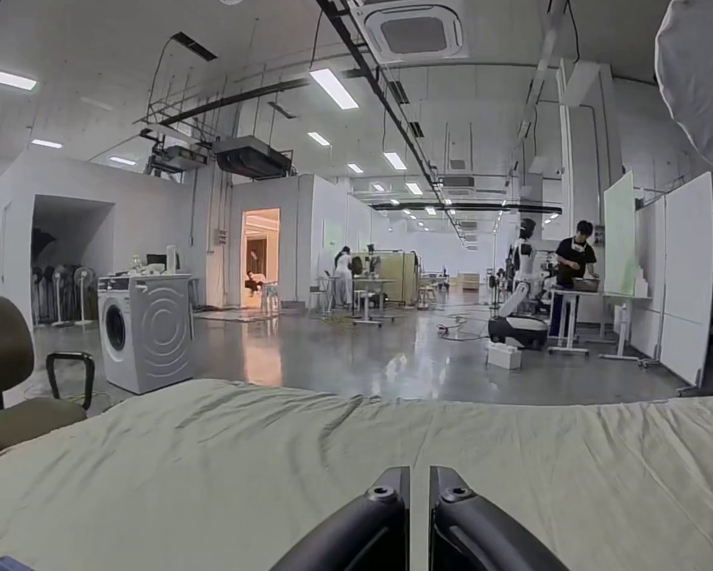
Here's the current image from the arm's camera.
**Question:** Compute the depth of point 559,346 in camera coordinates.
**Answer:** 3.51 m.

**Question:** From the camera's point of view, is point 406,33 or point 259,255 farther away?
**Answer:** Point 259,255.

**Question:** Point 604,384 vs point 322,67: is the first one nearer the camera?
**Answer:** Yep.

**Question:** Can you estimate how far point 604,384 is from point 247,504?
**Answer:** 2.81 m.

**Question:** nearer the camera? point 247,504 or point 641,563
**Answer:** Point 641,563.

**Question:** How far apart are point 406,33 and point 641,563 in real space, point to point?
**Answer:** 3.85 m.

